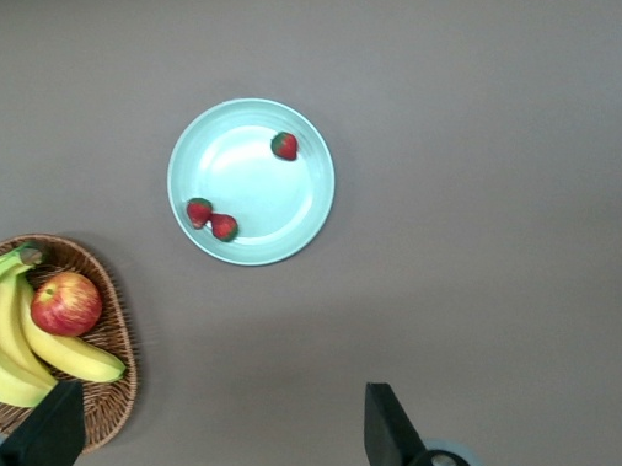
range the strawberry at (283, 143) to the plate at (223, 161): 81mm.
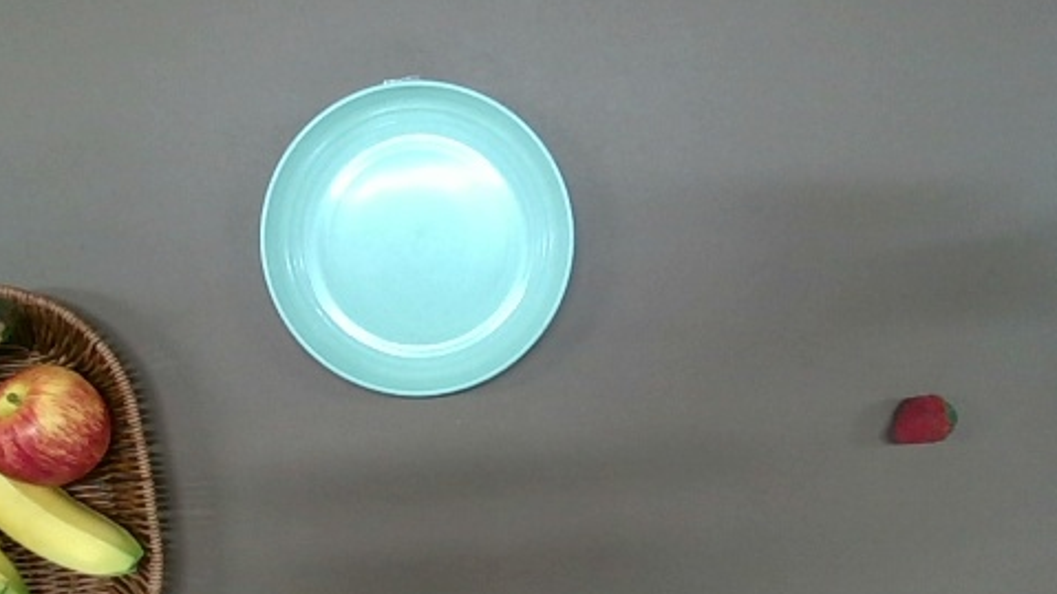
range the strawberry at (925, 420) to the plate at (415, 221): 351mm.
